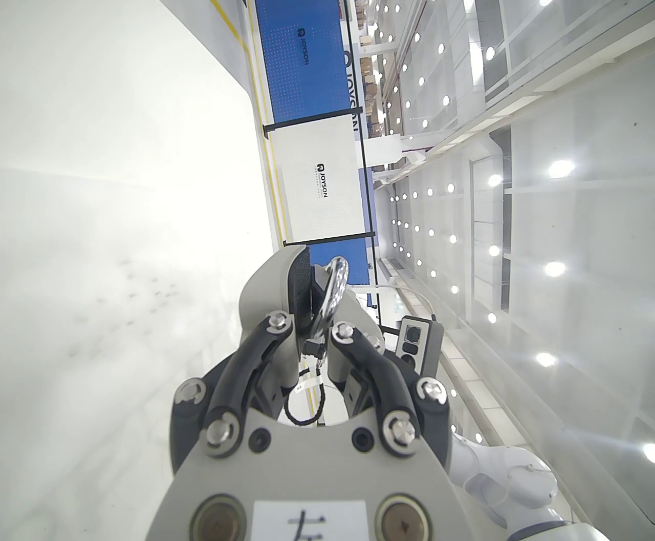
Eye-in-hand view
Estimate depth: the spot at column 455, row 101. A rough figure will do. Spell it out.
Seven hundred ninety-nine centimetres
how much deeper in the frame is the spot at column 441, row 24 than the spot at column 277, row 173
A rough figure will do. Spell it out.
Four hundred fifty-two centimetres
I'd like the distance from the camera to the spot at column 232, row 153. A rough figure will do. Spell it out.
Forty-six centimetres
In this picture, how far from the camera is the spot at column 463, row 311? A rough figure will do. Spell it out.
Nine hundred fifty-six centimetres
Along the viewing direction, how far away is the spot at column 416, row 269? A rough figure will do. Spell it out.
One thousand one hundred fifty centimetres
